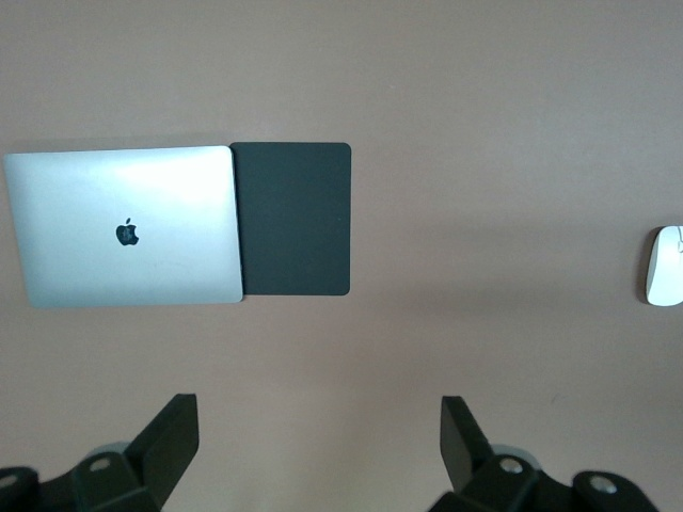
Quick one: depth of the mouse at 664,267 (cm)?
About 55.9 centimeters from the camera.
From this vantage point, how far off is pixel 427,237 (cm)?
I'd estimate 56.9 centimeters.
please estimate depth for pixel 194,77
Measure in cm.
Its depth is about 52.9 centimeters.
